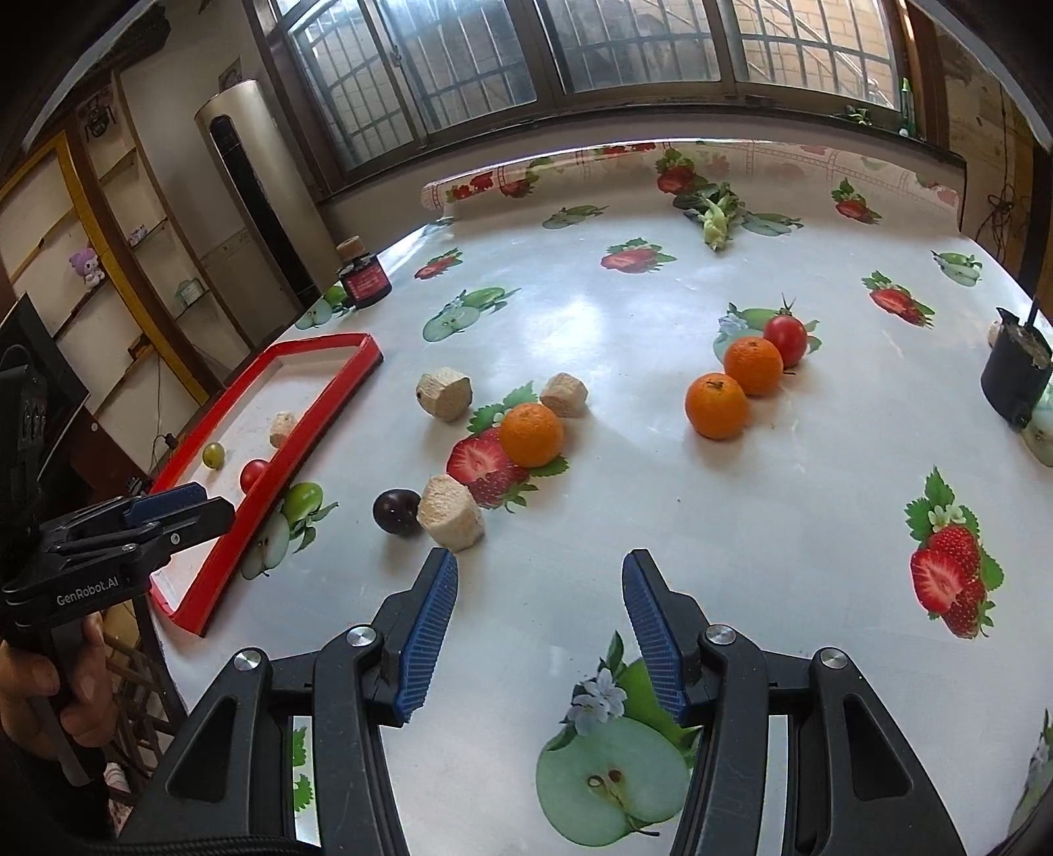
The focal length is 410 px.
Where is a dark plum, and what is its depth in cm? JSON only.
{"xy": [397, 512], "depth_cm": 20.4}
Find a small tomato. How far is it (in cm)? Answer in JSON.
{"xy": [785, 340], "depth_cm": 20.9}
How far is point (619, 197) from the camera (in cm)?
50.2
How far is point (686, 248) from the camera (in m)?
0.35
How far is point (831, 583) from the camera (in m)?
0.14
